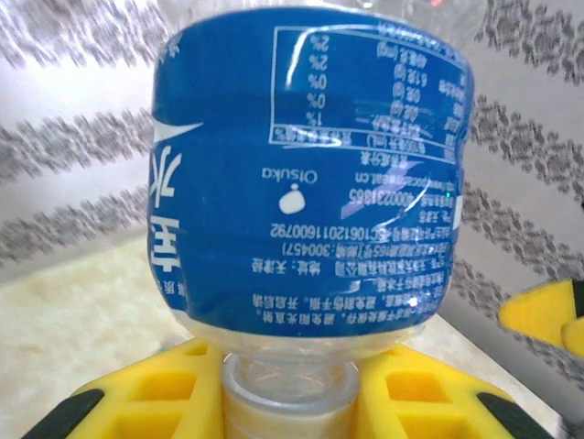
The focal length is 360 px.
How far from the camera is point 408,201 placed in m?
0.061

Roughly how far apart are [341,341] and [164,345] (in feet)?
1.645

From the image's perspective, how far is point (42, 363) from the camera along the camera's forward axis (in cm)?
43.1

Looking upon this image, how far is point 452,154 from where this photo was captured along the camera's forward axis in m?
0.069

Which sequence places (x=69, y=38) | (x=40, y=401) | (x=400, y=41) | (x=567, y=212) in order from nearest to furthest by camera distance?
(x=400, y=41)
(x=69, y=38)
(x=40, y=401)
(x=567, y=212)

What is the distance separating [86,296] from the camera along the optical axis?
20.26 inches

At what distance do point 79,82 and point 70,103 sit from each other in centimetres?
2.6

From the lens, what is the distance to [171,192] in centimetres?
6.2

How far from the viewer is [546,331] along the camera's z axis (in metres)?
0.285

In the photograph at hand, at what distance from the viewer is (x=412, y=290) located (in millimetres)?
64

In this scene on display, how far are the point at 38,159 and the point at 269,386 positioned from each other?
18.85 inches

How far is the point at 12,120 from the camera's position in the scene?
37.9 centimetres

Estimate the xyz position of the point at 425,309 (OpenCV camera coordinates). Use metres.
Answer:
(0.025, 0.017, 0.068)

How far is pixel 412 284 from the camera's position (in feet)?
0.210

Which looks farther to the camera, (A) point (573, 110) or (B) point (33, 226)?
(A) point (573, 110)

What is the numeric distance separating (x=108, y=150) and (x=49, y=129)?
0.266ft

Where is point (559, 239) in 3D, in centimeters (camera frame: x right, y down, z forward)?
(43.4, 3.3, 58.4)

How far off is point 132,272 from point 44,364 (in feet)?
0.569

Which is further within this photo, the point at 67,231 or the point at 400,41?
the point at 67,231

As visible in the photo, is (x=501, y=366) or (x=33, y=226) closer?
(x=33, y=226)

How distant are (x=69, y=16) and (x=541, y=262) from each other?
750mm

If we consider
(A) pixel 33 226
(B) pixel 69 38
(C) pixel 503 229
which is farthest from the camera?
(C) pixel 503 229

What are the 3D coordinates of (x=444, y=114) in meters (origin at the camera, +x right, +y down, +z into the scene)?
(0.027, -0.019, 0.064)
